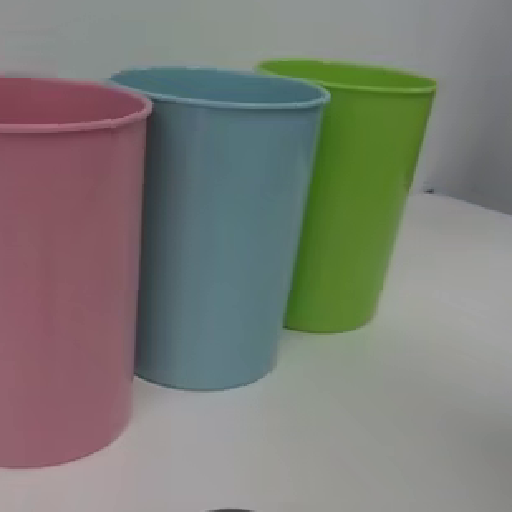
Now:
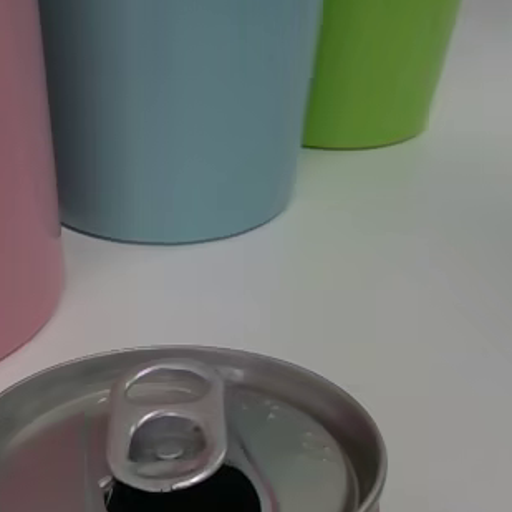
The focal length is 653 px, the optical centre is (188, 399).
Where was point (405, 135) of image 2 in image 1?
[357, 323]
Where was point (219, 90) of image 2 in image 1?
[231, 310]
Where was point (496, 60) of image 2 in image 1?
[439, 265]
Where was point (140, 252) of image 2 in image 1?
[178, 393]
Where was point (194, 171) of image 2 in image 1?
[214, 351]
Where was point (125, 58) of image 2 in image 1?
[180, 293]
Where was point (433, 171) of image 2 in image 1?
[371, 350]
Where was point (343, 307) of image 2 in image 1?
[295, 436]
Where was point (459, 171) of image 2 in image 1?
[389, 352]
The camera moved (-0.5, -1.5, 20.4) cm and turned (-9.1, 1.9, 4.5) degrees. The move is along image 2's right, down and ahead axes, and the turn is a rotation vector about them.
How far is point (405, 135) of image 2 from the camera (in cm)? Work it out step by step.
In image 1: (357, 323)
Lens distortion: small
With the camera's turn undone = (357, 323) rotated by (9.1, -1.9, -4.5) degrees = (329, 203)
Disparity in x = 329 − 405 = -76 px
Pixels from centre = 329 − 188 = 141 px
Depth = (focal length × move right − pixels from centre × move ahead) / disparity = (653 × (-0.5) − 141 × 20.4) / (-76) = (-326.5 − 2876.4) / (-76) = -3202.9 / (-76) = 42.1 cm
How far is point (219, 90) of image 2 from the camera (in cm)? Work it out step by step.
In image 1: (231, 310)
Lens distortion: small
With the camera's turn undone = (231, 310) rotated by (9.1, -1.9, -4.5) degrees = (199, 199)
Disparity in y = 199 − 90 = 109 px
Pixels from centre = 199 − 399 = -200 px
Depth = (focal length × move down − pixels from centre × move ahead) / disparity = (653 × (-1.5) − (-200) × 20.4) / 109 = (-979.5 − (-4080)) / 109 = 3100.5 / 109 = 28.4 cm
